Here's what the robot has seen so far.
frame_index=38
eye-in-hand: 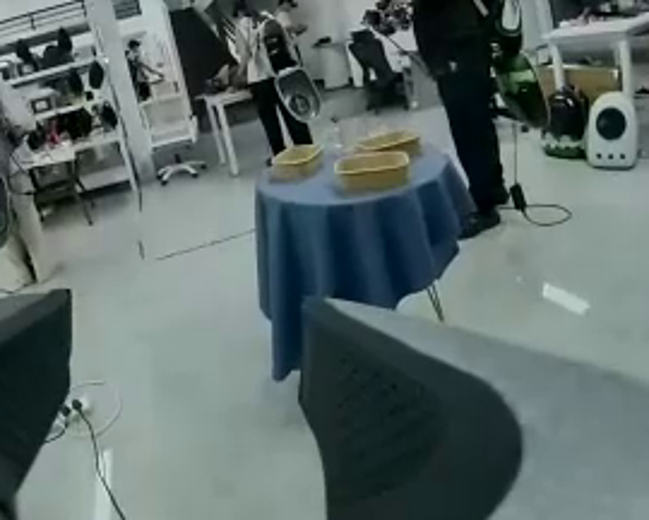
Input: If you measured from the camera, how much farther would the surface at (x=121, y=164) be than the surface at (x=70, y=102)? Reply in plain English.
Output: It's 0.7 m farther away.
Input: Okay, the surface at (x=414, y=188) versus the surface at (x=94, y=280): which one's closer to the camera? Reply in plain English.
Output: That would be the surface at (x=414, y=188).
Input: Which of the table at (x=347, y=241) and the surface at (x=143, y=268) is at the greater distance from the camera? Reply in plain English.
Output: The farther one is the surface at (x=143, y=268).
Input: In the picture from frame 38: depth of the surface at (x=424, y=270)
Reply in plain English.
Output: Its depth is about 0.9 m.
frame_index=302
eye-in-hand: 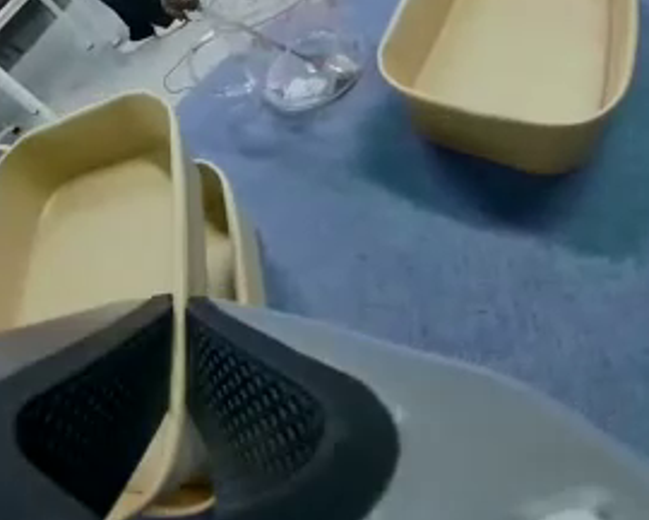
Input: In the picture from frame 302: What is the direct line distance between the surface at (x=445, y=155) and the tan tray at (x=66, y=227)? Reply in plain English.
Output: The distance is about 0.2 m.
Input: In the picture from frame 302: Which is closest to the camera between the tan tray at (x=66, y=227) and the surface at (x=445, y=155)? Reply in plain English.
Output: The tan tray at (x=66, y=227) is in front.
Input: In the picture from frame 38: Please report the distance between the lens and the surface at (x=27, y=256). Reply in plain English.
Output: The depth is 1.9 m.
